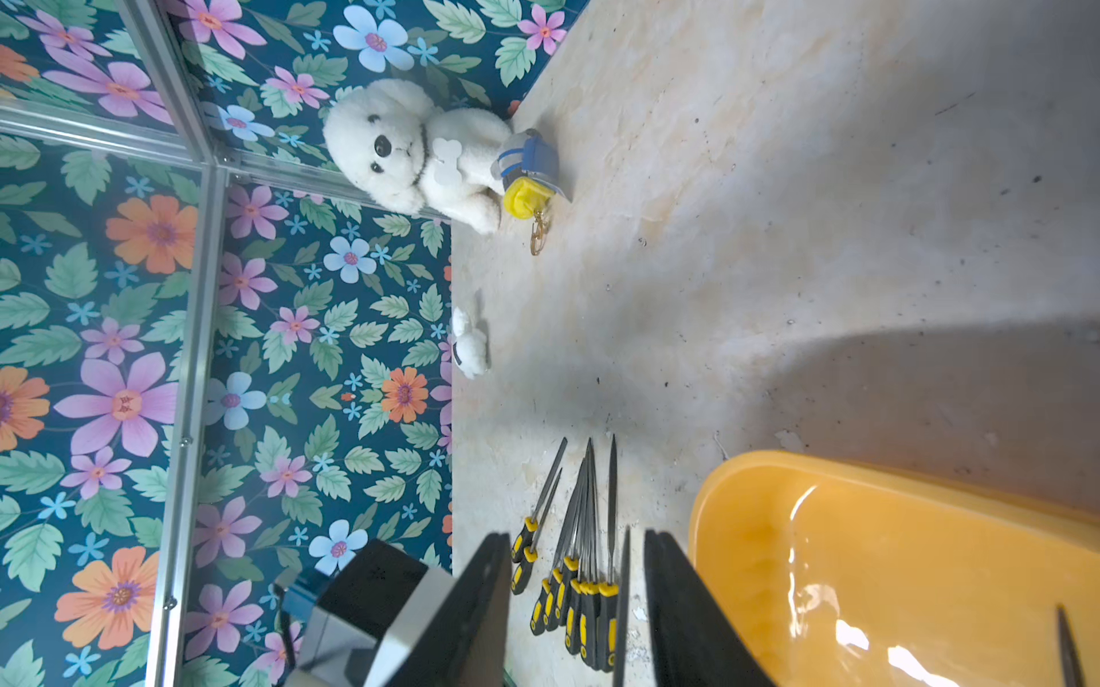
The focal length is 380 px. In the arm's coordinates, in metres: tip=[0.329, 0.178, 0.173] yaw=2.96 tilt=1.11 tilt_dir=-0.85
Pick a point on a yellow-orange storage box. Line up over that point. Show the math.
Yellow-orange storage box: pixel (892, 565)
Spot straight below the gripper: (868, 476)
Offset right in the image ≈ 0.007 m
Offset up in the image ≈ -0.034 m
Image right, in the arm's axes = (cos(yaw), sin(yaw)) = (cos(2.96), sin(2.96)) = (-0.984, 0.181)
Image up, in the arm's axes = (-sin(yaw), cos(yaw)) = (-0.181, -0.984)
Move = offset right × image right + offset up × image up = 0.007 × (-0.984, 0.181) + (-0.034) × (-0.181, -0.984) = (-0.001, 0.035) m
Goal = tip + move = (0.329, 0.178) + (-0.001, 0.035) = (0.328, 0.213) m
Distance to move = √((-0.001)² + 0.035²) = 0.035 m
Lined up to begin with (within 0.02 m)? 0.035 ≥ 0.02, so no
